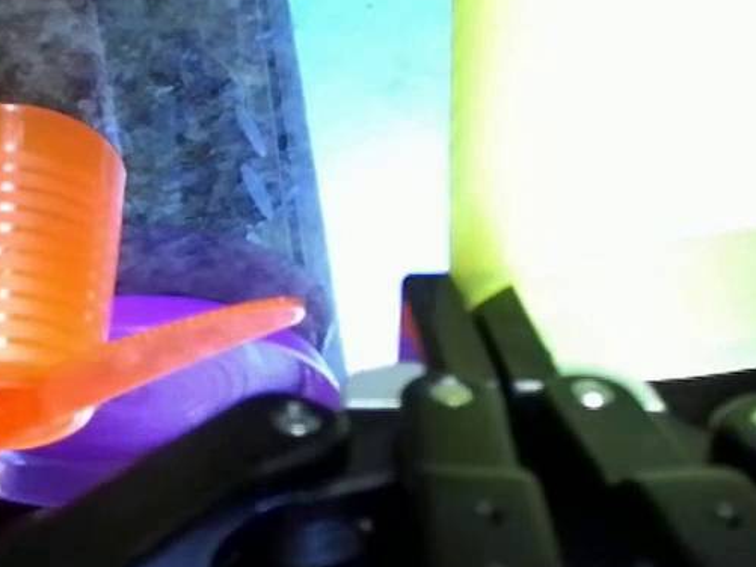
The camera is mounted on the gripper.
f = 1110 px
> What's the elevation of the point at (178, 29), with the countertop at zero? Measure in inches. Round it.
~0 inches
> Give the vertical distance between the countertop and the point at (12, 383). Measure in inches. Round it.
~3 inches
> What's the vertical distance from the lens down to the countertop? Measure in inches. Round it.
~9 inches
